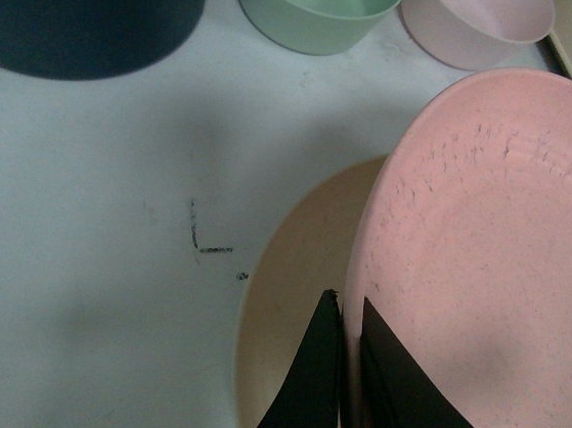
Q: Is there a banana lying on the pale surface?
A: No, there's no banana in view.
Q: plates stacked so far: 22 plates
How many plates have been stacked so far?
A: 22 plates
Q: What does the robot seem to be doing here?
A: Moving a pink plate
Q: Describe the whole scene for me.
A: A dark gripper is at the bottom of the view, with a scuffed pink plate rising up from it on the right. Behind the plate is a round beige dish on a pale surface with a few black marks. Along the top edge are parts of a dark round item, a green cup or bowl and a pale pink one.
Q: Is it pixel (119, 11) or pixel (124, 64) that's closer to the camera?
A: pixel (119, 11)
